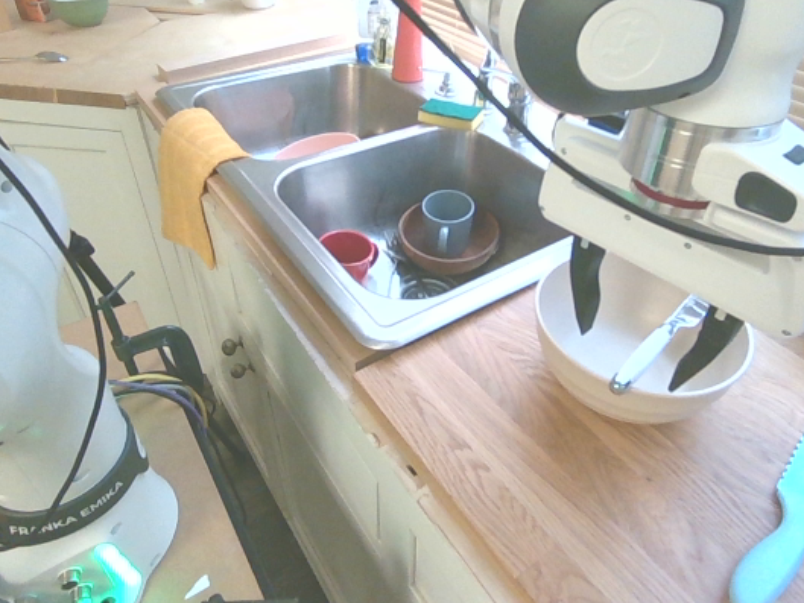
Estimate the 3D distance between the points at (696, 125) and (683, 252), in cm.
9.8
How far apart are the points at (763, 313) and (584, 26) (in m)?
0.220
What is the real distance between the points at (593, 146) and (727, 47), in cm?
13.4
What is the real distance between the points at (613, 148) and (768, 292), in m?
0.131
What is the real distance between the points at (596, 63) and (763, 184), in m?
0.124
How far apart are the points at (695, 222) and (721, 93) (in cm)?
9.4
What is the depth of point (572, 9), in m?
0.273
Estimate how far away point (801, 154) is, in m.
0.332
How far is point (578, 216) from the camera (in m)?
0.451
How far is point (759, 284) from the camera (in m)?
0.363
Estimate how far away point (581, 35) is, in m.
0.277
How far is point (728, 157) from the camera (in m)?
0.330
